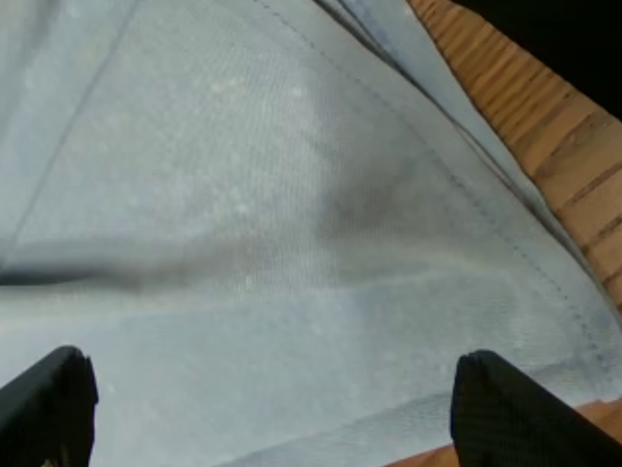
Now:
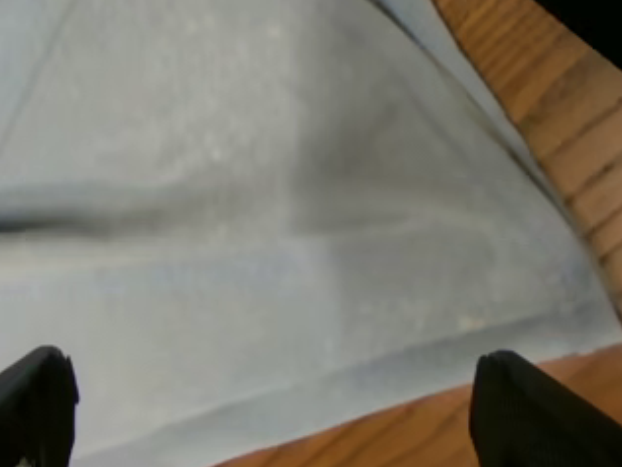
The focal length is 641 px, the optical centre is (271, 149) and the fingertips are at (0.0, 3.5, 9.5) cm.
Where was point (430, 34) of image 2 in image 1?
[445, 93]
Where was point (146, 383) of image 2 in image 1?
[175, 431]
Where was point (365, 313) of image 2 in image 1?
[390, 360]
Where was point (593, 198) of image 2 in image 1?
[608, 248]
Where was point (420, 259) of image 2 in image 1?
[442, 307]
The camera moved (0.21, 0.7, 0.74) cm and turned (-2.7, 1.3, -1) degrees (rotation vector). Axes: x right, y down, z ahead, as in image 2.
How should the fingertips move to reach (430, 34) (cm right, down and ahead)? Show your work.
Same point in image 1: (445, 93)
Lens distortion: small
With the camera's turn undone = (445, 93) rotated by (2.7, -1.3, 1) degrees = (432, 66)
Parallax in y = 66 − 34 = 32 px
Pixels from centre = 66 − 149 = -83 px
Depth = (focal length × move down − pixels from centre × move ahead) ÷ parallax = (641 × 0.7 − (-83) × 0.74) ÷ 32 = (448.7 − (-61.42)) ÷ 32 = 510.12 ÷ 32 = 15.9 cm
Right of the camera = (x − centre x) × depth ÷ focal length = (430 − 271) × 15.9 ÷ 641 = 3.9 cm
Down from the camera = (y − centre y) × depth ÷ focal length = (34 − 149) × 15.9 ÷ 641 = -2.9 cm
Offset = (right, down, depth) − fingertips = (3.9, -2.9, 15.9) − (0.0, 3.5, 9.5) = (3.9, -6.4, 6.4) cm
Is that point where the fingertips would close? no
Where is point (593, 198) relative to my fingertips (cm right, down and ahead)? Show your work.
Same point in image 1: (608, 248)
Lens distortion: small
With the camera's turn undone = (608, 248) rotated by (2.7, -1.3, 1) degrees = (586, 222)
Parallax in y = 222 − 198 = 24 px
Pixels from centre = 222 − 149 = 73 px
Depth = (focal length × move down − pixels from centre × move ahead) ÷ parallax = (641 × 0.7 − 73 × 0.74) ÷ 24 = (448.7 − 54.02) ÷ 24 = 394.68 ÷ 24 = 16.4 cm
Right of the camera = (x − centre x) × depth ÷ focal length = (593 − 271) × 16.4 ÷ 641 = 8.2 cm
Down from the camera = (y − centre y) × depth ÷ focal length = (198 − 149) × 16.4 ÷ 641 = 1.3 cm
Offset = (right, down, depth) − fingertips = (8.2, 1.3, 16.4) − (0.0, 3.5, 9.5) = (8.2, -2.2, 6.9) cm
Is that point where the fingertips would close? no
